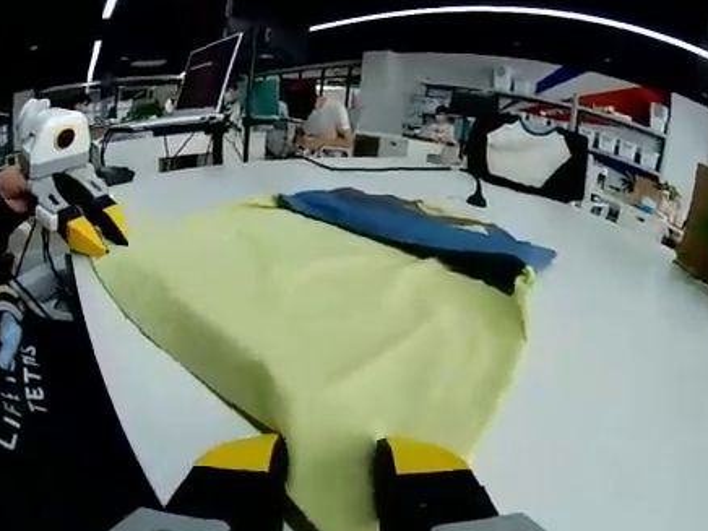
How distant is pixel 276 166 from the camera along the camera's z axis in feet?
2.509

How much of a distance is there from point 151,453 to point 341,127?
8.461 feet

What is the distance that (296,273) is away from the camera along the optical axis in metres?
0.249

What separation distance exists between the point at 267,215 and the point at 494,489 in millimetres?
348

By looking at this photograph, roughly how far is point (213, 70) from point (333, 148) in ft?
5.626

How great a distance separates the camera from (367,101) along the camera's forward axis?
6.370 meters

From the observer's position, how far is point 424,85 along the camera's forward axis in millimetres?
5641

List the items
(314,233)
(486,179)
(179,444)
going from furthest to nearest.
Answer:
(486,179) > (314,233) > (179,444)

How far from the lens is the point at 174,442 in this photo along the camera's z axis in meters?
0.107

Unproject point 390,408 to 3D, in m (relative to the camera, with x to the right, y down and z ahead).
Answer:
(0.016, 0.061, 0.138)

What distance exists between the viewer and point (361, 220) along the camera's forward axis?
375mm

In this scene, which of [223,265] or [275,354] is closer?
[275,354]

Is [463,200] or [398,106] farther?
[398,106]

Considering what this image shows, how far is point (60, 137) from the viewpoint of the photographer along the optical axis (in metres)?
0.229

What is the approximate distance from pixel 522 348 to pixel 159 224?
35.6 cm

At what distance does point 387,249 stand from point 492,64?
19.671 feet

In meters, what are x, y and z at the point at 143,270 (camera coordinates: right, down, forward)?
(-0.155, 0.002, 0.219)

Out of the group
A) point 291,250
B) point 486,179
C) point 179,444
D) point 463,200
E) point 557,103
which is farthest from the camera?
point 557,103

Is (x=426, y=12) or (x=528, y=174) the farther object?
(x=426, y=12)

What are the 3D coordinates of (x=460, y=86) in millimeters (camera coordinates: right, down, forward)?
(1895, -3140, 5218)

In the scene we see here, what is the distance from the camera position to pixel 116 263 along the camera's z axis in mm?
228

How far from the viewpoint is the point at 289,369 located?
15.2cm

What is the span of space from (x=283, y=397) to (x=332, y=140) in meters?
2.506
